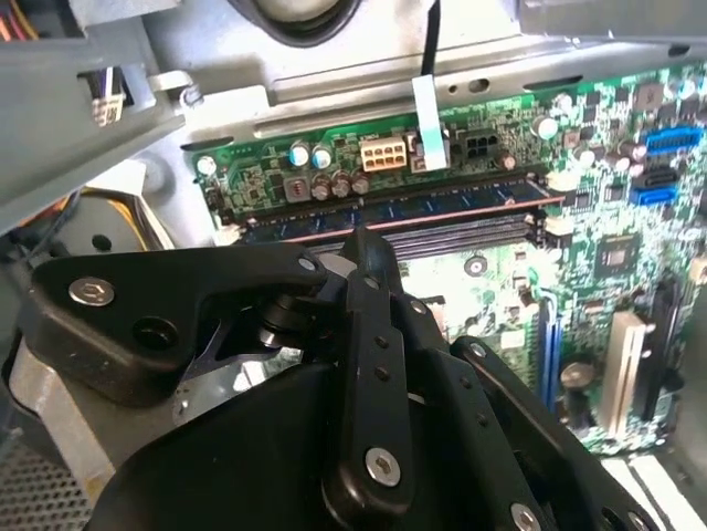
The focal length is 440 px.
### Of point column 632, row 407 and point column 108, row 34, which is a longer way from the camera?
point column 632, row 407

### Checking: how far is point column 431, row 472 from my camera right now?
7 centimeters

### Is point column 103, row 82 more remote from the camera than point column 589, row 388?
no

### Please compute the straight-line distance between point column 320, row 282 and point column 108, row 34.
12 centimeters

### Of the two, point column 320, row 282 and point column 414, row 420, which one is farther back?
point column 320, row 282

### Estimate the true distance between point column 414, row 420 and point column 589, row 388.
22 centimeters

